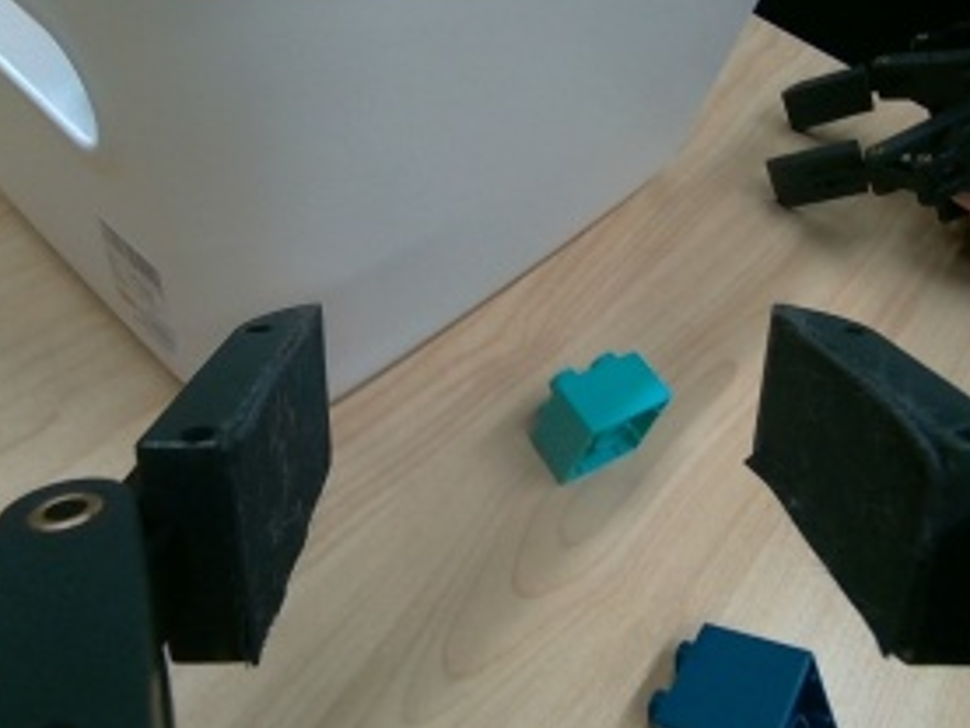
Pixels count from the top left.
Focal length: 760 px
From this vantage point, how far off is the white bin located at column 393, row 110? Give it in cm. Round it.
Around 15cm.
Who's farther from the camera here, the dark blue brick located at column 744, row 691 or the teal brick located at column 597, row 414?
The teal brick is deeper.
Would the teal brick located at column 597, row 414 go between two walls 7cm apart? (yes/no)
Yes
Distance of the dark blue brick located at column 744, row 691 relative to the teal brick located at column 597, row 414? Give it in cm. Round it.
I get 8cm.
